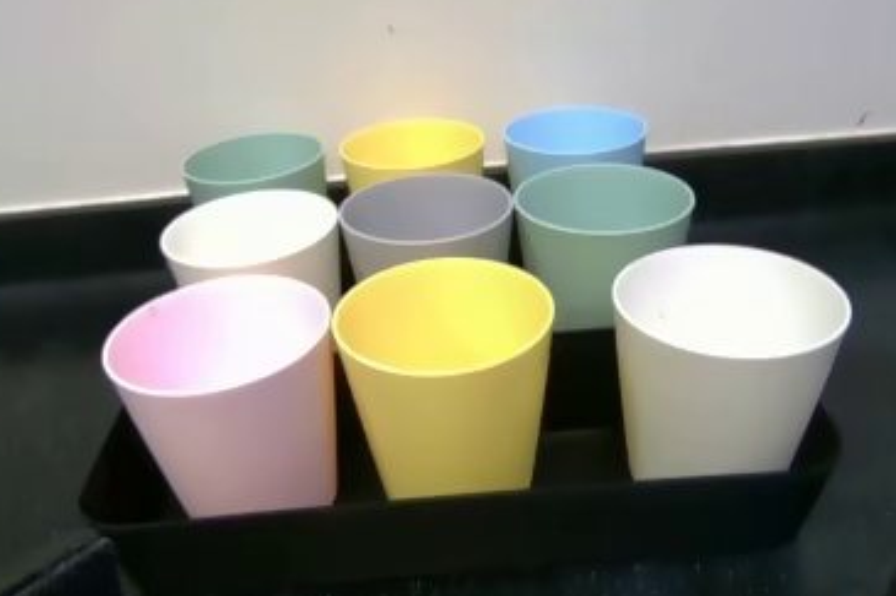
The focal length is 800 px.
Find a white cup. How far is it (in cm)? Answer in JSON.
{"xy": [732, 315], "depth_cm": 33.0}
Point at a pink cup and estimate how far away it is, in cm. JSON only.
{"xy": [219, 349], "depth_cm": 32.0}
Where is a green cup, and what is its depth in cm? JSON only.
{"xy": [602, 212], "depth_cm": 41.8}
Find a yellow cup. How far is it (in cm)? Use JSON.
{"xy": [443, 322], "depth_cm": 32.8}
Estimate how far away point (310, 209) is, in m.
0.390
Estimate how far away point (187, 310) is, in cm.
31.1
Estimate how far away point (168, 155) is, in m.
0.521
